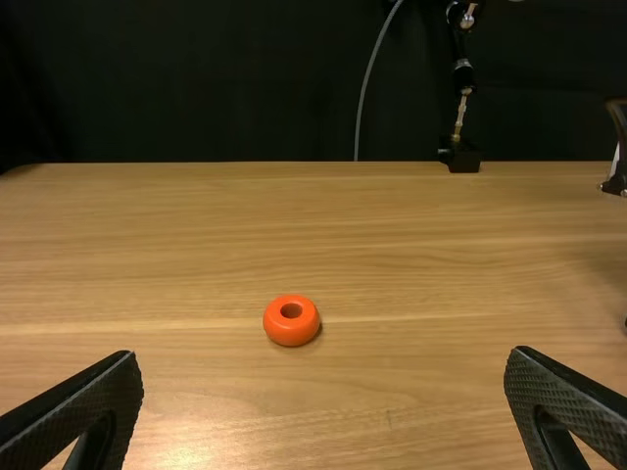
Q1. I'm trying to figure out how much farther back the surface at (427, 141) is than the surface at (206, 369). Any idea (cm)?
A1. ~43.3 cm

Q2. If you measured from the camera, how much farther would the surface at (78, 16) be than the surface at (296, 398) (cm)?
A2. ~32.3 cm

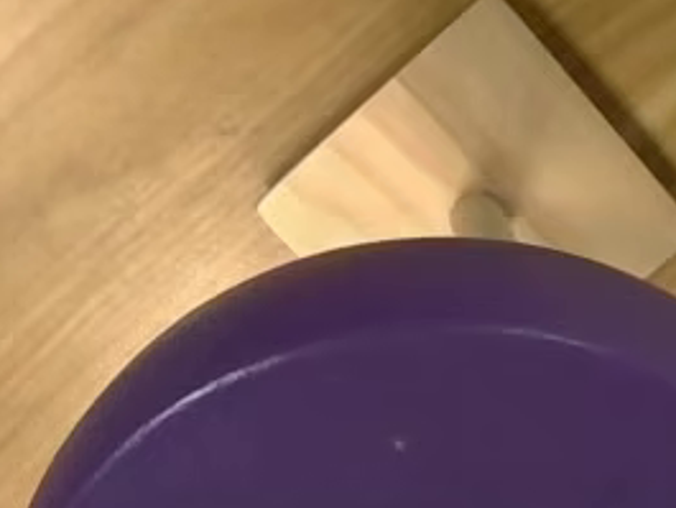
Q3. If you measured from the camera, how much farther would the surface at (1, 356) be than the surface at (570, 455) (cm)?
A3. ~22.9 cm

